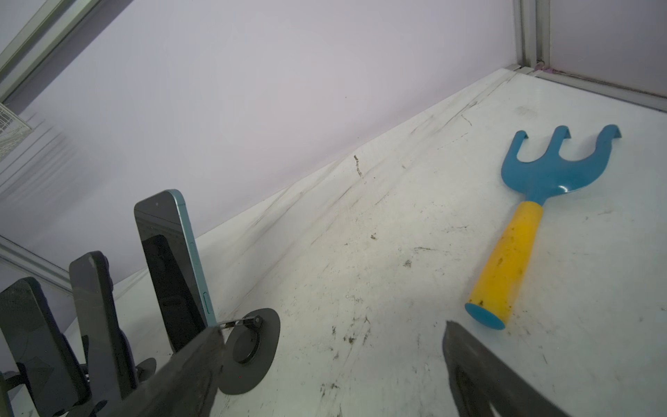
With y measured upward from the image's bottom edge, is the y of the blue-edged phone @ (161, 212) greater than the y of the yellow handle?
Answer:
Yes.
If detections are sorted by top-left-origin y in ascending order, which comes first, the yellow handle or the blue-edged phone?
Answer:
The blue-edged phone.
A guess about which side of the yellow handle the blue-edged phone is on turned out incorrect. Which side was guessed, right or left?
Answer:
Right.
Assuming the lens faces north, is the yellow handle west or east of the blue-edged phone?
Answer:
East.
